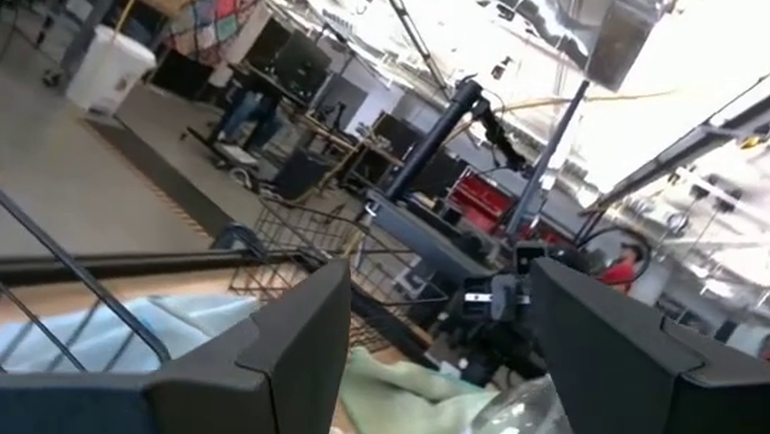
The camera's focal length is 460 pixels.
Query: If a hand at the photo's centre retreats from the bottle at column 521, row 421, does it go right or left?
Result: Left.
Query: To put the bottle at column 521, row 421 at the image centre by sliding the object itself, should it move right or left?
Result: Left.
